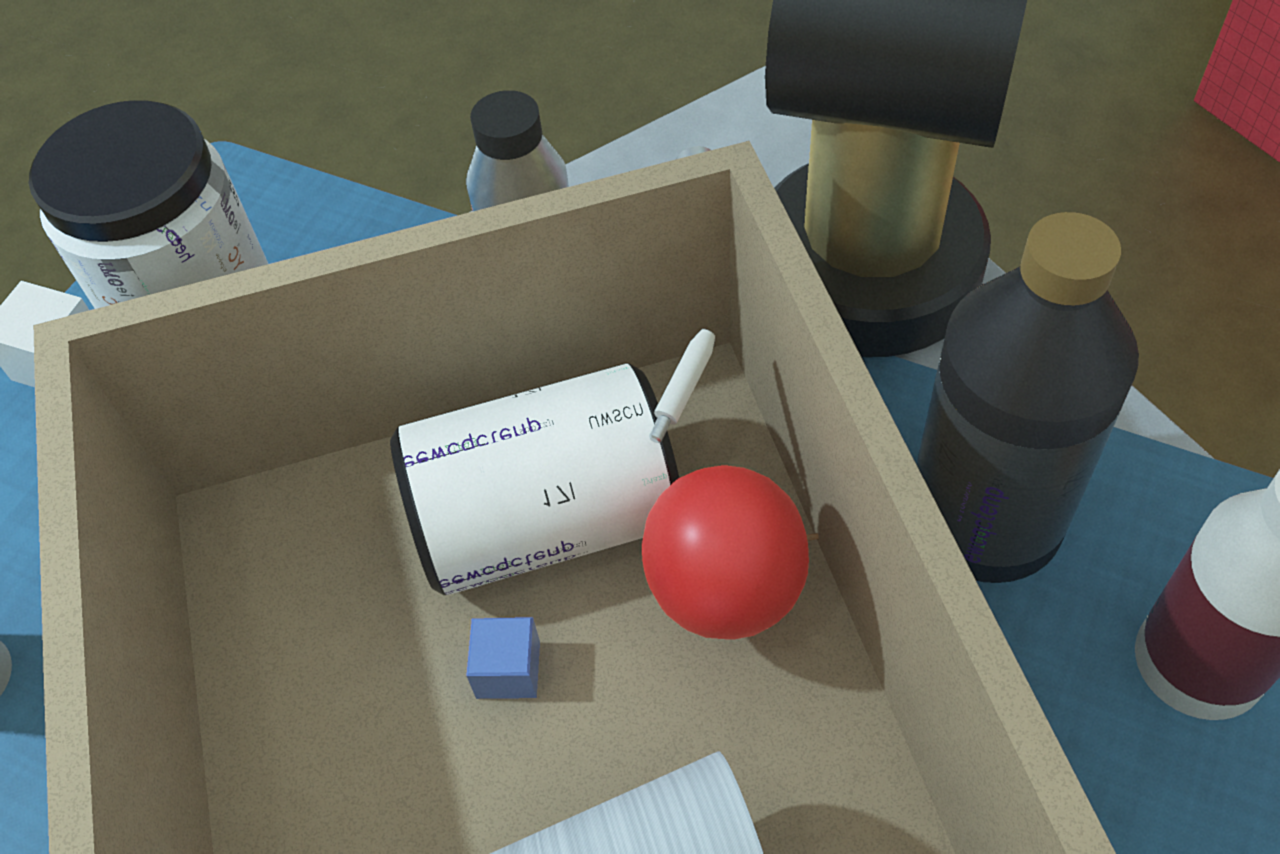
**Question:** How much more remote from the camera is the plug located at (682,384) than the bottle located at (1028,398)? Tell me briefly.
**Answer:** Close to 6.8 centimetres.

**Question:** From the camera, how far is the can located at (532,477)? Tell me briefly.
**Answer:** I'd estimate 50.4 centimetres.

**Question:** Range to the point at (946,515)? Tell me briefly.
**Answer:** Around 52.1 centimetres.

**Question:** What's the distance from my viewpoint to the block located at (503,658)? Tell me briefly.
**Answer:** The camera is 50.8 centimetres from the block located at (503,658).

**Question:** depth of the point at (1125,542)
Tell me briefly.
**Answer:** Maybe 55.3 centimetres.

